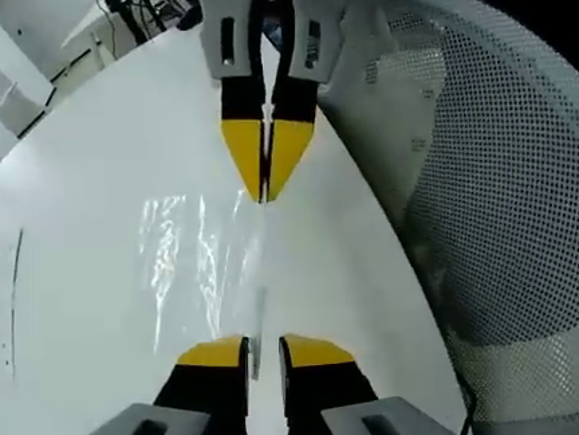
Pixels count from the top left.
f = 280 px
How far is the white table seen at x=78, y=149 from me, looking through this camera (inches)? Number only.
16.4
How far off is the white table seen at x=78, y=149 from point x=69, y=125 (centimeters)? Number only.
15.2
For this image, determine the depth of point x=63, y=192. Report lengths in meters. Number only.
0.372
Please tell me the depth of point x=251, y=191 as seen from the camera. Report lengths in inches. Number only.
6.1
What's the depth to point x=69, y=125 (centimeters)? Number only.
48.4
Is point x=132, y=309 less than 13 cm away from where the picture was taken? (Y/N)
N
